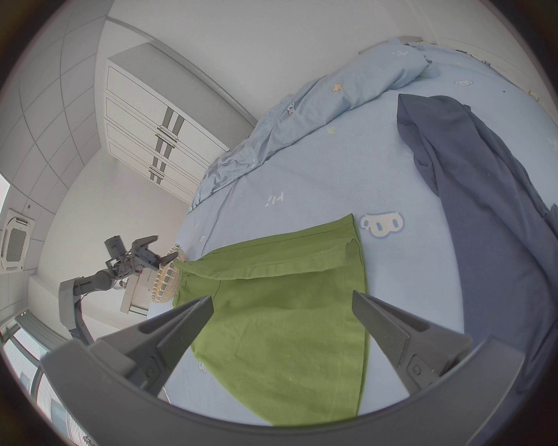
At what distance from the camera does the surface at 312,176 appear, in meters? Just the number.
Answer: 0.290
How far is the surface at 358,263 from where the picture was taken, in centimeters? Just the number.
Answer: 14.6
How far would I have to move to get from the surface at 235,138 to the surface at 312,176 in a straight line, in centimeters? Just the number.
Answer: 124.9
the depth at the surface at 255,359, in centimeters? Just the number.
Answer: 14.2
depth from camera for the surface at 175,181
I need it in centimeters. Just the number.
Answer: 176.7
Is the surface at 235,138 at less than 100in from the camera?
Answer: Yes
